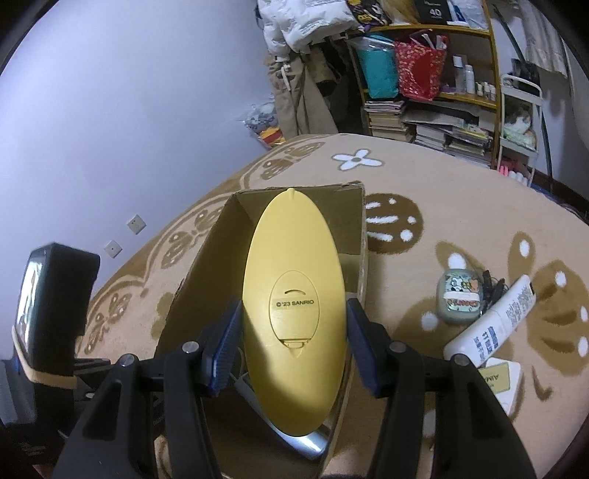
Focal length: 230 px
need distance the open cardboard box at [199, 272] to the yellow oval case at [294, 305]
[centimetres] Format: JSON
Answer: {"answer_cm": 11.7}
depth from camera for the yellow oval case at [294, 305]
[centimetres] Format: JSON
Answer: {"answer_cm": 10.8}
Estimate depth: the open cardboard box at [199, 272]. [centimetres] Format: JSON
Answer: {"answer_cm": 18.9}
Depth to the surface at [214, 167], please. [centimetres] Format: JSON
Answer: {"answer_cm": 116.0}
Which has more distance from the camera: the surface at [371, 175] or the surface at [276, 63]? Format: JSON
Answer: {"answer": "surface at [276, 63]"}
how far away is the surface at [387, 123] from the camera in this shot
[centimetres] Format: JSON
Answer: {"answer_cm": 90.2}
